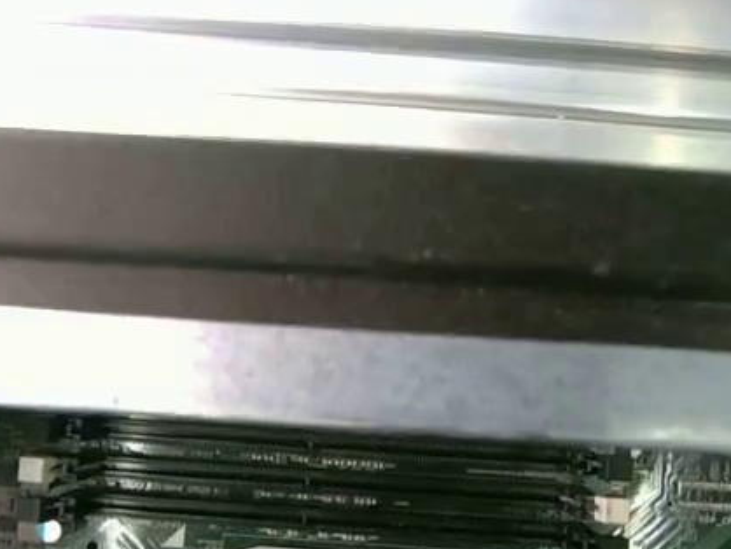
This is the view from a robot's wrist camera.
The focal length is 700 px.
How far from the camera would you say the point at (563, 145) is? Around 22.5 centimeters.
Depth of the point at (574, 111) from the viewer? About 22.6 centimeters.
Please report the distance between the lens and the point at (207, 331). Somewhere near 4.5 centimeters.
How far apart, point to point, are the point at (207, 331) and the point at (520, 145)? Roughly 19.5 centimeters.
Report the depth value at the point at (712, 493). Close to 18.4 centimeters.
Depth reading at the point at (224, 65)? Looks like 23.3 centimeters.
